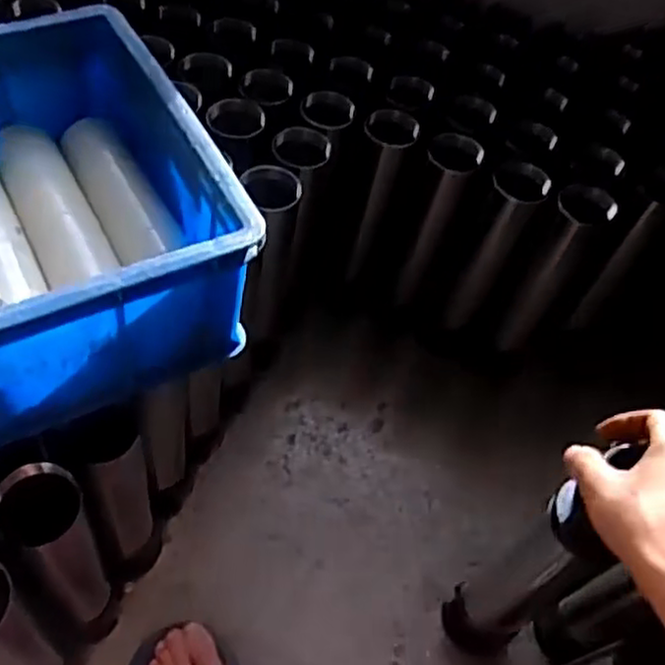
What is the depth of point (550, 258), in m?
0.81
